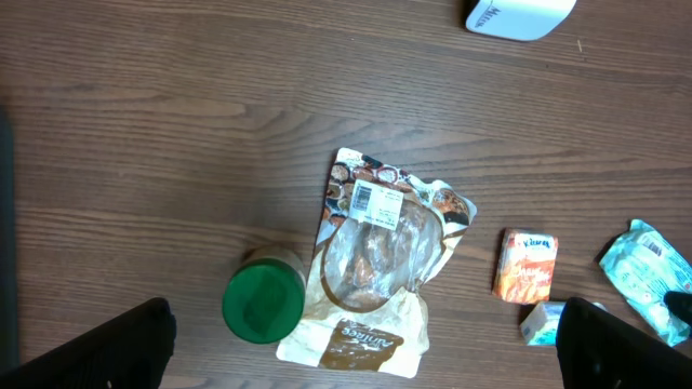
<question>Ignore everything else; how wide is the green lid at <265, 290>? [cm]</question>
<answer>approximately 6.2 centimetres</answer>
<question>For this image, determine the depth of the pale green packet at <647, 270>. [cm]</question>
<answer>approximately 38.1 centimetres</answer>
